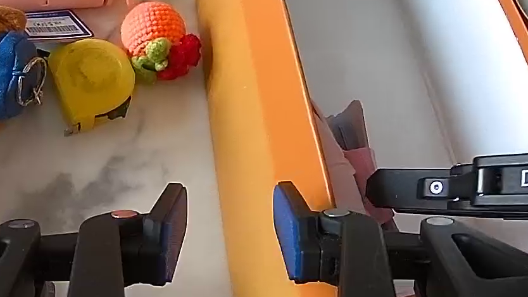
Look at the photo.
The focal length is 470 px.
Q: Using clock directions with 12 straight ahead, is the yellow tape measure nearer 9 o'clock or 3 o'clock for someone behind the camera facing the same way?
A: 9 o'clock
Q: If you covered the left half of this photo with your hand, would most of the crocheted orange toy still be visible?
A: no
